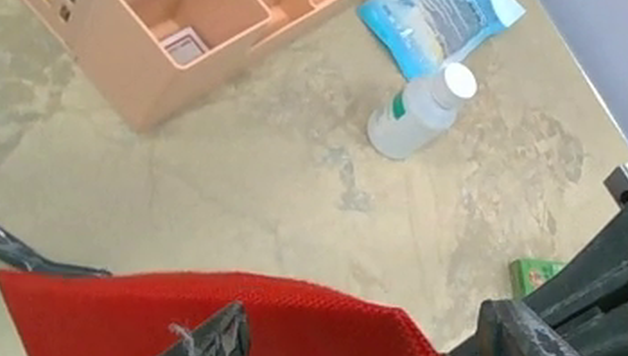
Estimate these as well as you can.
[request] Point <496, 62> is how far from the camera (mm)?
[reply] Approximately 739mm.
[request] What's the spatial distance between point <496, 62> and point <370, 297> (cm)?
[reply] Approximately 29.7cm.
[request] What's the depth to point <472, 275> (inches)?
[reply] Approximately 24.3in.
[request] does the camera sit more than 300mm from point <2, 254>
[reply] Yes.
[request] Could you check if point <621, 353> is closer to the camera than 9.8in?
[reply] Yes.
